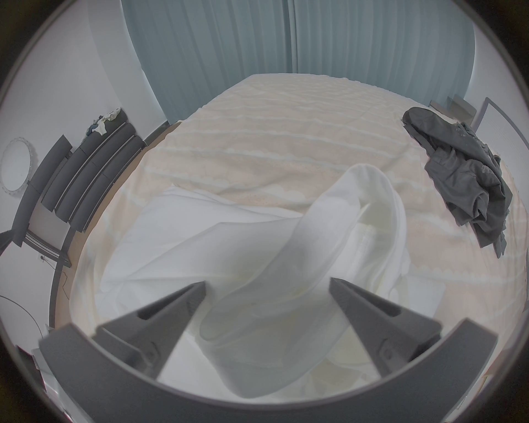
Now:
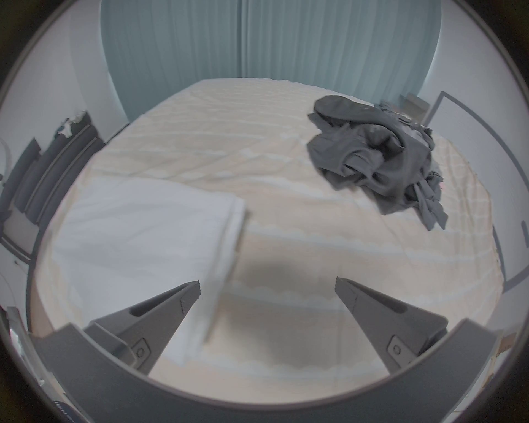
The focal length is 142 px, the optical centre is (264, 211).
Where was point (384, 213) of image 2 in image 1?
[481, 246]
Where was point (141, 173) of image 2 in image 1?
[253, 188]
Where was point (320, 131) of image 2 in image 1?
[425, 151]
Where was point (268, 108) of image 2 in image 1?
[363, 113]
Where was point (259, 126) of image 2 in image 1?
[374, 138]
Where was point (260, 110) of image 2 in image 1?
[358, 115]
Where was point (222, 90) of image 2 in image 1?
[291, 86]
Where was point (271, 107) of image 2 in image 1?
[365, 112]
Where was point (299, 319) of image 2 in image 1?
out of view
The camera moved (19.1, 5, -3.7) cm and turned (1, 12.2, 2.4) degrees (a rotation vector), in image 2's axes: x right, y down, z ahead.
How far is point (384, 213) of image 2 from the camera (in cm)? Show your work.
In image 1: (481, 246)
Lens distortion: too large to triangulate
Estimated depth ≈ 19.4 cm
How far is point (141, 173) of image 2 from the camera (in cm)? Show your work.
In image 1: (253, 188)
Lens distortion: too large to triangulate
Estimated depth ≈ 22.6 cm
